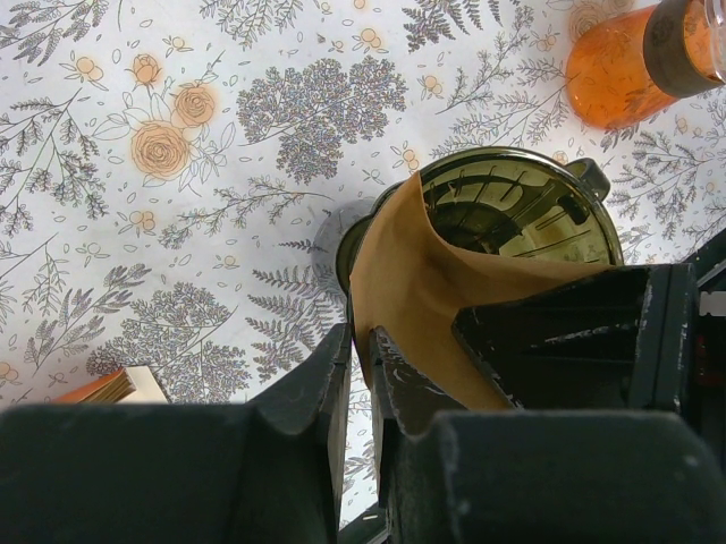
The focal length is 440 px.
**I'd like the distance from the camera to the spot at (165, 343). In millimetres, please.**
About 332 millimetres from the camera.

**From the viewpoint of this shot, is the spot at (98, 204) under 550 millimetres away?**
Yes

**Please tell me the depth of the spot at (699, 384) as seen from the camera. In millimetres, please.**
Approximately 128 millimetres.

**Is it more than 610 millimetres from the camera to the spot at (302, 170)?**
No

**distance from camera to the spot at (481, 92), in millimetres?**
I'd say 363 millimetres.

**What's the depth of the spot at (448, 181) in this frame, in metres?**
Looks like 0.178 metres.

